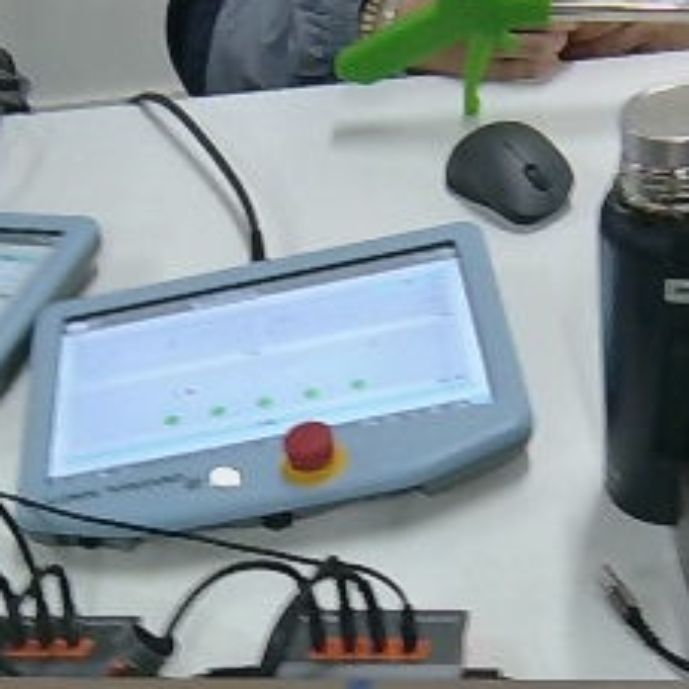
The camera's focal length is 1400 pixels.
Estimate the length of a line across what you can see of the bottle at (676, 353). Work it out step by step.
Actual size ≈ 20.1 cm
Endpoints: (676, 86), (676, 520)
Apparent size = 520 - 86 = 434 px
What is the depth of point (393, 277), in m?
0.845
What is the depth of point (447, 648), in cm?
62.8
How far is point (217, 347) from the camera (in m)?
0.819
